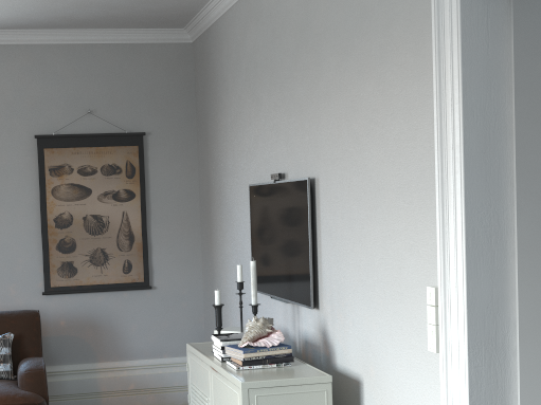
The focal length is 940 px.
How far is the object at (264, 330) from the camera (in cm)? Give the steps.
Endpoints: (241, 338), (284, 338)
Physical span ~ 18.8 cm
Span in pixels = 284 - 241 = 43 px
Distance = focal length * physical span / span in pixels = 940 * 18.8 / 43 = 411.0 cm
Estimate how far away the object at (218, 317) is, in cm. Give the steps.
Endpoints: (216, 289), (215, 353)
Physical span ~ 30.8 cm
Span in pixels = sqrt((216 - 215)**2 + (353 - 289)**2) = 64 px
Distance = focal length * physical span / span in pixels = 940 * 30.8 / 64 = 452.4 cm
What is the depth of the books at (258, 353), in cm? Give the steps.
Endpoints: (224, 354), (292, 352)
Physical span ~ 29.7 cm
Span in pixels = sqrt((292 - 224)**2 + (354 - 352)**2) = 68 px
Distance = focal length * physical span / span in pixels = 940 * 29.7 / 68 = 410.6 cm
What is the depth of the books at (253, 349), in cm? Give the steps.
Endpoints: (223, 350), (292, 350)
Physical span ~ 30.3 cm
Span in pixels = 292 - 223 = 69 px
Distance = focal length * physical span / span in pixels = 940 * 30.3 / 69 = 412.8 cm
